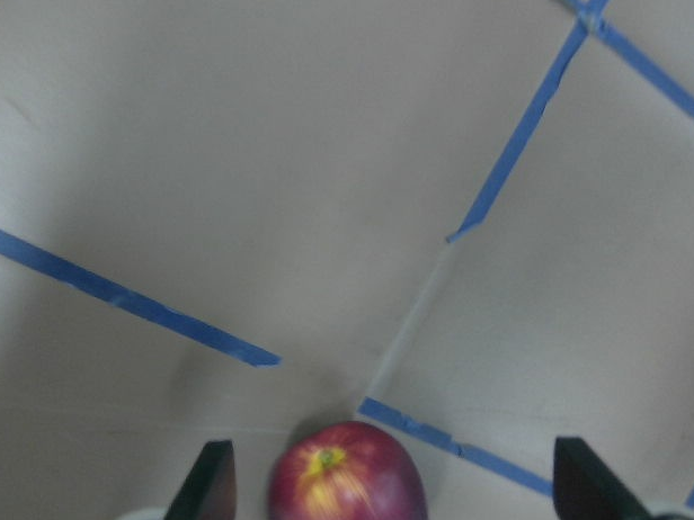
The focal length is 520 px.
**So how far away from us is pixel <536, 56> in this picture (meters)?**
0.271 meters.

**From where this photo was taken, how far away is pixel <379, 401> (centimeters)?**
28.3 centimeters.

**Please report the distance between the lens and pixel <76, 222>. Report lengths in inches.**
9.3 inches.

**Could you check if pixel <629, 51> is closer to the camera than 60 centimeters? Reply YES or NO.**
YES.

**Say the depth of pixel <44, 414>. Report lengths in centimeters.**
24.6 centimeters.

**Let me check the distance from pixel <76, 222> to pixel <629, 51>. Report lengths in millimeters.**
295 millimeters.

